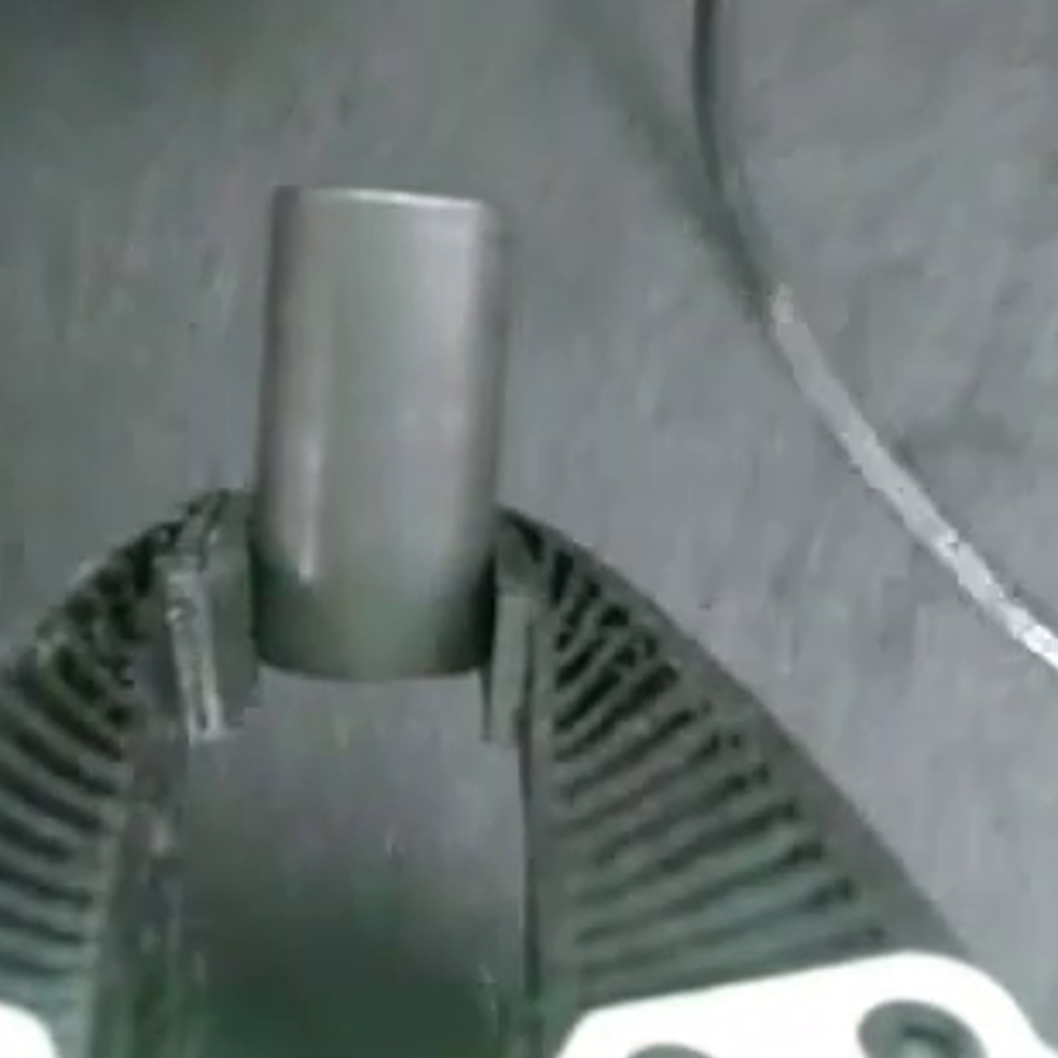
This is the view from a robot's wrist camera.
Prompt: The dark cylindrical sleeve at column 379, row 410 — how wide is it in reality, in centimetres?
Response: 1.9 cm

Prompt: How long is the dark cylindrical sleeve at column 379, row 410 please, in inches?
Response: 1.5 in

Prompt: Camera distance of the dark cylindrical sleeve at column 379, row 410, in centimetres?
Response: 11.8 cm

